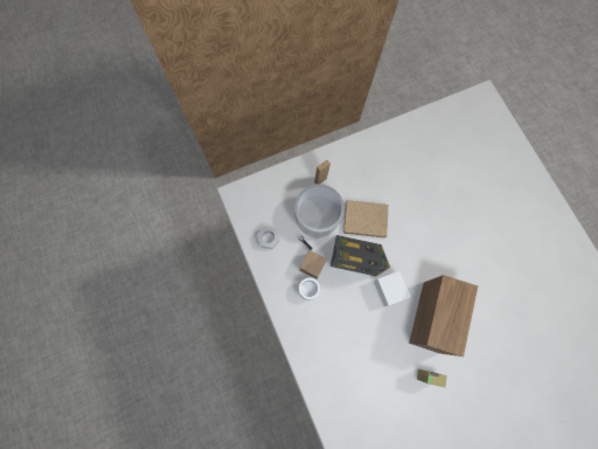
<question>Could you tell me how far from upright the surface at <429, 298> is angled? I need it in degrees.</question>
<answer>0</answer>
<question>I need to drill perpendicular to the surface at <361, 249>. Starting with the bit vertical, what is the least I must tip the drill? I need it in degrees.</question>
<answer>61</answer>
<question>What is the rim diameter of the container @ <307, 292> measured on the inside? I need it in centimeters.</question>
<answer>2.5</answer>
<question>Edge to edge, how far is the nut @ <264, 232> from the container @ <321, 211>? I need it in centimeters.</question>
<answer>3.5</answer>
